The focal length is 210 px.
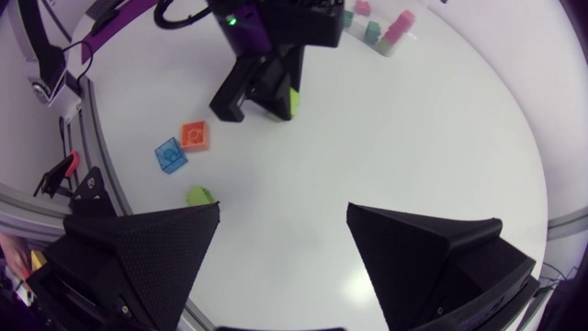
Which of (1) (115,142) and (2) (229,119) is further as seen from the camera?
(1) (115,142)

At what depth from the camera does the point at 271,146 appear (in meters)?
0.256

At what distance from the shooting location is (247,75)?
5.89 inches

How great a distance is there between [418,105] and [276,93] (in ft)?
0.830

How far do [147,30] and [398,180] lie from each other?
0.589 m

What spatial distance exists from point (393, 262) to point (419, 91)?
1.103 feet

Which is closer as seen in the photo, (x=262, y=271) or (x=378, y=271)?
(x=378, y=271)

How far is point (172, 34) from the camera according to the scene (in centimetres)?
33.7

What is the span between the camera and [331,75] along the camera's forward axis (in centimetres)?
29.5

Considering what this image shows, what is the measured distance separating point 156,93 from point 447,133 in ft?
1.589

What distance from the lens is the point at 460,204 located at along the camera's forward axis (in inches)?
9.06

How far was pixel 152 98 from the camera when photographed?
28.1cm

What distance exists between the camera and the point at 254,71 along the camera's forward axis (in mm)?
154

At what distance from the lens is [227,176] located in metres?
0.242

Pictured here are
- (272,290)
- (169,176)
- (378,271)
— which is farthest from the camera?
(169,176)

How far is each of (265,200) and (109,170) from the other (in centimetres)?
23.8

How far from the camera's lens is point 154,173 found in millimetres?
240

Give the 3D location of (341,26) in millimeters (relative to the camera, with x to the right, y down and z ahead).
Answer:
(41, -94, 128)

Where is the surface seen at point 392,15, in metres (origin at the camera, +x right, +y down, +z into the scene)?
(0.163, -0.213, 0.235)

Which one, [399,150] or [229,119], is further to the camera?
[399,150]

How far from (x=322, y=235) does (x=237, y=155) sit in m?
0.138

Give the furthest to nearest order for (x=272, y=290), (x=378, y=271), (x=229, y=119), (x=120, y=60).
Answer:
(x=120, y=60), (x=272, y=290), (x=229, y=119), (x=378, y=271)

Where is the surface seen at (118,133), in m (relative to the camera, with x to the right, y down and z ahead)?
(-0.274, -0.035, 0.260)
